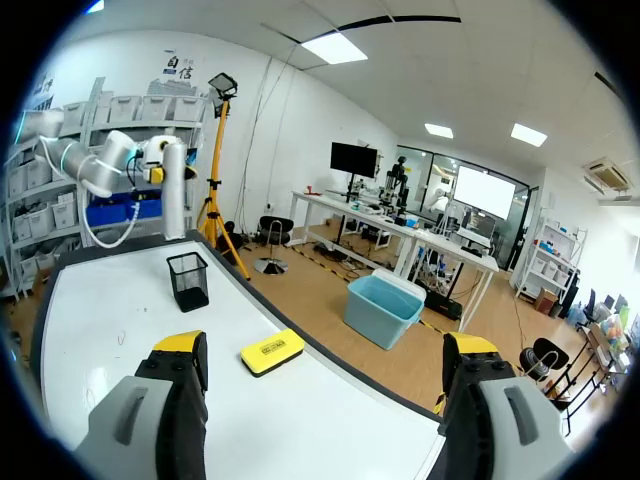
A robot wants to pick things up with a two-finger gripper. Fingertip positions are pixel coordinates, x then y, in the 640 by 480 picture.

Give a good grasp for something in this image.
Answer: [[239, 349], [278, 379]]

